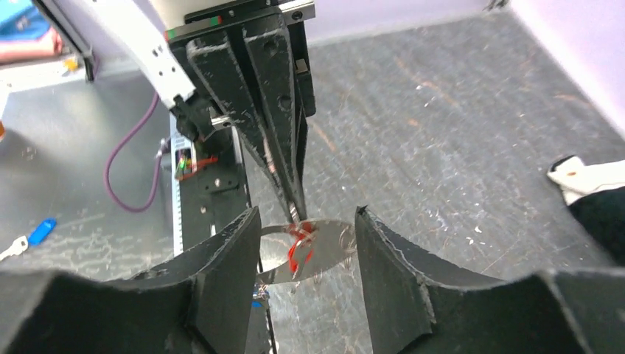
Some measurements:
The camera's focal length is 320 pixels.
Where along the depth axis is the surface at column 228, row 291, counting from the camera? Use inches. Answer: ~3.5 inches
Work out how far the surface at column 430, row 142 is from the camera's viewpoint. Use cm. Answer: ~59.6 centimeters
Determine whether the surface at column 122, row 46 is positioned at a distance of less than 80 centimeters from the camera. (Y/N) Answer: Y
